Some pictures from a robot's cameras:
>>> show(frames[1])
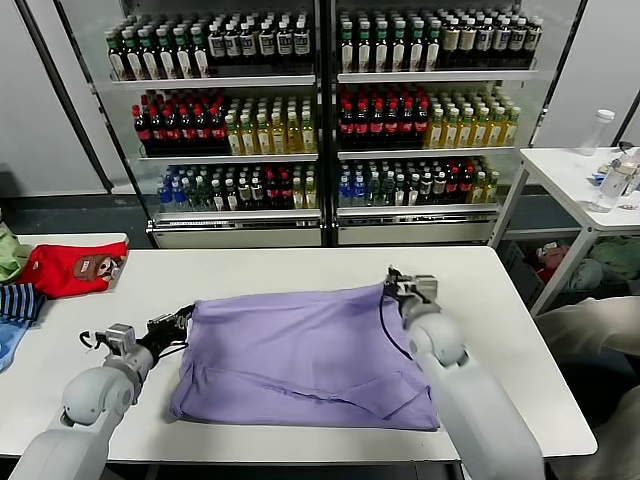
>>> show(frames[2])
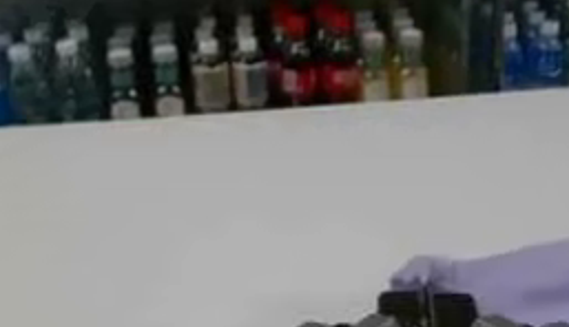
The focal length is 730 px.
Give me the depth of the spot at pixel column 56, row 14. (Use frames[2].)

1.42 m

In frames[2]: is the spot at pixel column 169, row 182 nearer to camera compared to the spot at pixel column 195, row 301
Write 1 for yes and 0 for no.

0

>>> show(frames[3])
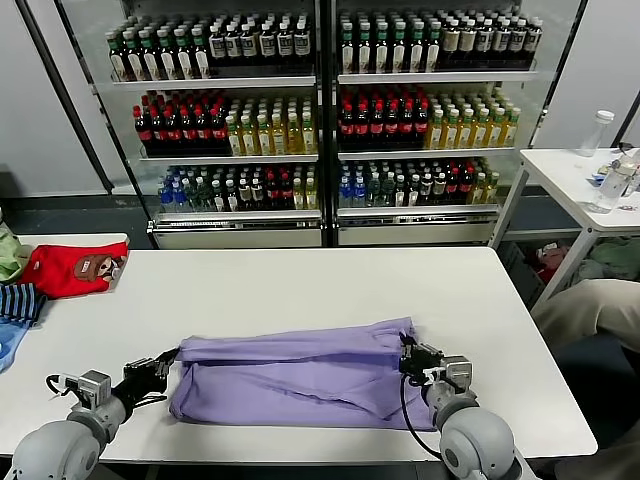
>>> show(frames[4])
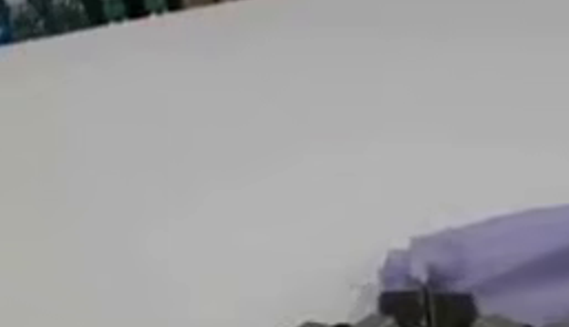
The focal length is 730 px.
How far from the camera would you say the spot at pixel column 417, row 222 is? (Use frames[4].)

0.32 m

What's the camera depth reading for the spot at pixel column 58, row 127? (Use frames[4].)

0.45 m

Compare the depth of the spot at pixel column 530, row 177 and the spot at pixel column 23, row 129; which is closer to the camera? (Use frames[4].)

the spot at pixel column 530, row 177

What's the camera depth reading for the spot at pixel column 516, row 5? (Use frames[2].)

1.44 m

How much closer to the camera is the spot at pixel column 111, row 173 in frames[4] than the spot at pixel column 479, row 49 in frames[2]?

0.82 m

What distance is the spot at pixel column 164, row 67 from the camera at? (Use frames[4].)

0.49 m

